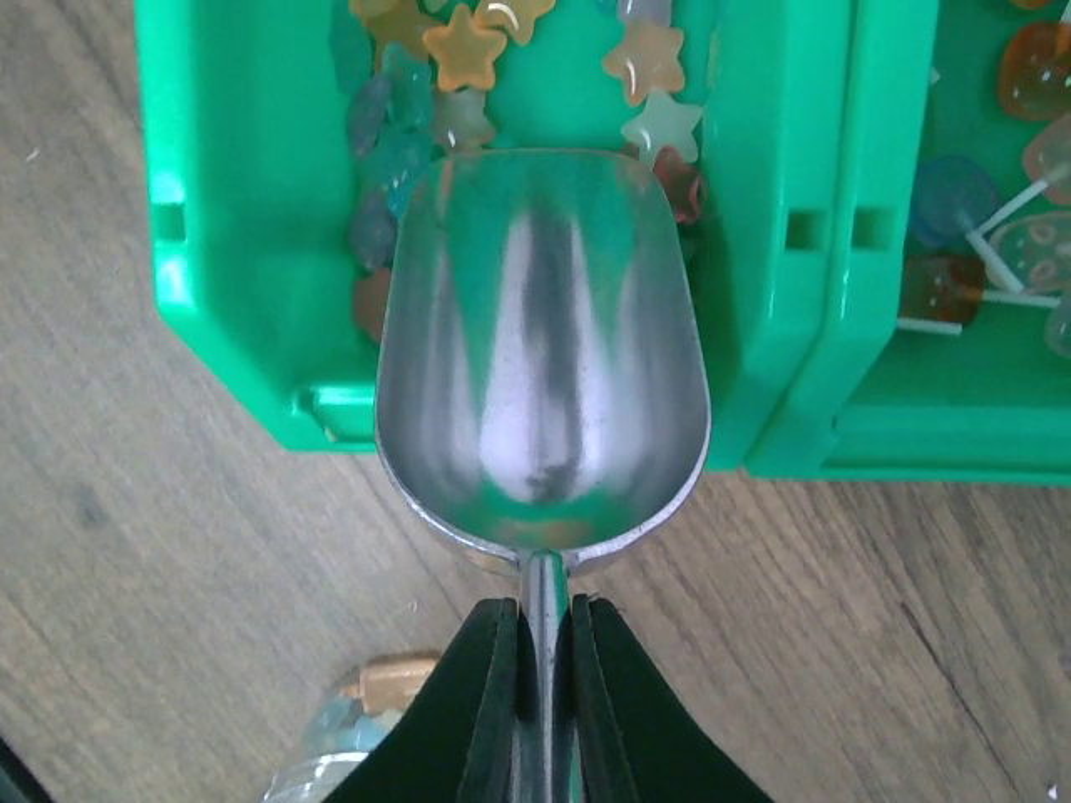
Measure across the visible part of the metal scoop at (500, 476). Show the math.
True size ~ 4.9 cm
Edge pixels: (390, 476), (696, 476)
Size in the image = 696 - 390 = 306 px
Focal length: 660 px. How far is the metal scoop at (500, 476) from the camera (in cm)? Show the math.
Distance from the camera = focal length * true size / size in the image = 660 * 4.9 / 306 = 10.6 cm
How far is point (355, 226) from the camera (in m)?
0.181
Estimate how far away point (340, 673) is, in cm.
22.3
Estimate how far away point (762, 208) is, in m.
0.117
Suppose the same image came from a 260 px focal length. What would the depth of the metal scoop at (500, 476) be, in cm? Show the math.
Distance from the camera = focal length * true size / size in the image = 260 * 4.9 / 306 = 4.2 cm
